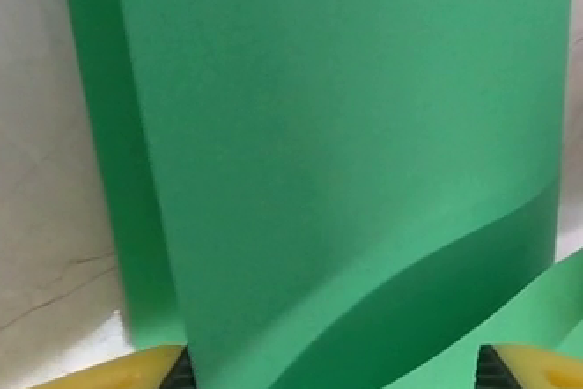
**Question:** In image space from the wrist cam, does the gripper go up or down toward the paper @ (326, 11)?
**Answer:** up

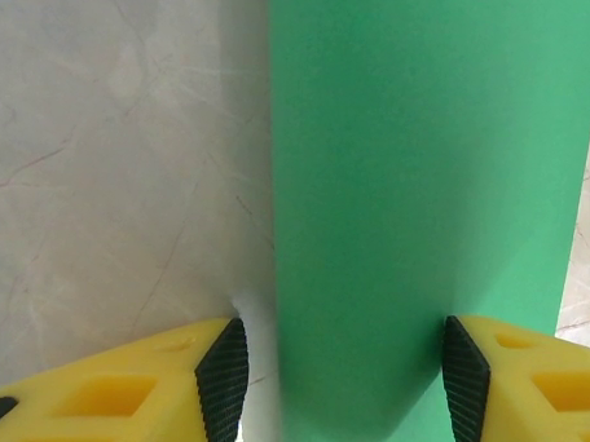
**Question:** In image space from the wrist cam, does the gripper go up or down toward the paper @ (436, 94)?
**Answer:** up

